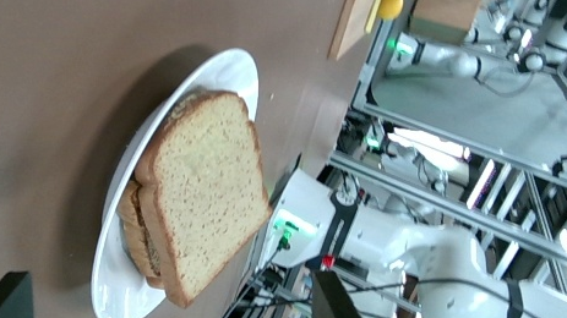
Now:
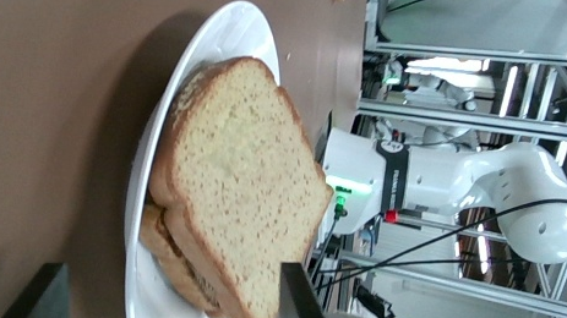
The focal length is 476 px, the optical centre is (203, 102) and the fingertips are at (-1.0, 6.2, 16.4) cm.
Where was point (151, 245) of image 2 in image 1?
[123, 211]
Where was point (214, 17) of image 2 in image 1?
[217, 56]
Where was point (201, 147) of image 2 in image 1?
[180, 148]
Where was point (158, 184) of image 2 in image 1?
[142, 165]
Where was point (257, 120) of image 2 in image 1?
[226, 140]
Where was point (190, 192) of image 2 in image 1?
[163, 178]
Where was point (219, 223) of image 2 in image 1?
[177, 207]
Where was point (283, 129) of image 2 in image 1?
[244, 152]
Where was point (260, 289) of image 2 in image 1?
[193, 267]
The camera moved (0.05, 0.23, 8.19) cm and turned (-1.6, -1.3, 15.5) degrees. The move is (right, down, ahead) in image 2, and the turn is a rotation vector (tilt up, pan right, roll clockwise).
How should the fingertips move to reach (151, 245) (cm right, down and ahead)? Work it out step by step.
Same point in image 1: (123, 211)
Lens distortion: small
With the camera's turn undone = (123, 211) rotated by (1.6, 1.3, -15.5) degrees = (164, 213)
Disparity in y = 213 - 245 = -32 px
Pixels from centre = 213 - 102 = 111 px
Depth = (focal length * move down - pixels from centre * move ahead) / disparity = (476 * 0.23 - 111 * 8.19) / (-32) = (109.48 - 909.09) / (-32) = -799.61 / (-32) = 25.0 cm
Right of the camera = (x - centre x) * depth / focal length = (151 - 203) * 25.0 / 476 = -2.7 cm
Down from the camera = (y - centre y) * depth / focal length = (245 - 102) * 25.0 / 476 = 7.5 cm
Offset = (right, down, depth) - fingertips = (-2.7, 7.5, 25.0) - (-1.0, 6.2, 16.4) = (-1.7, 1.3, 8.6) cm
Between the fingers? no
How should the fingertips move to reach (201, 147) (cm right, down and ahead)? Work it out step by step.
Same point in image 1: (180, 148)
Lens distortion: small
With the camera's turn undone = (180, 148) rotated by (1.6, 1.3, -15.5) degrees = (202, 138)
Disparity in y = 138 - 147 = -9 px, too small to triangulate
Depth ~ 23.3 cm
Right of the camera = (x - centre x) * depth / focal length = (201 - 203) * 23.3 / 476 = -0.1 cm
Down from the camera = (y - centre y) * depth / focal length = (147 - 102) * 23.3 / 476 = 2.2 cm
Offset = (right, down, depth) - fingertips = (-0.1, 2.2, 23.3) - (-1.0, 6.2, 16.4) = (0.9, -4.0, 6.9) cm
Between the fingers? no
